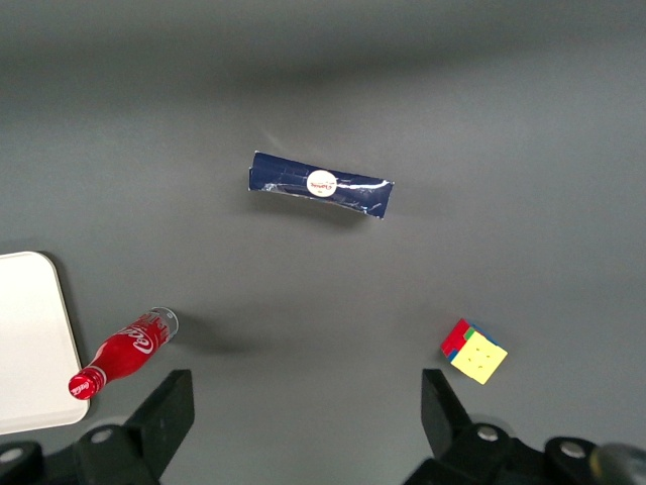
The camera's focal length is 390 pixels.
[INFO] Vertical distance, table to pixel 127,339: 107 millimeters
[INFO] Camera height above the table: 553 millimeters
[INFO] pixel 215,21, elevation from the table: 0 millimeters
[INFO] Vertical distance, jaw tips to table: 407 millimeters
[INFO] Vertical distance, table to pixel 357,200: 127 millimeters
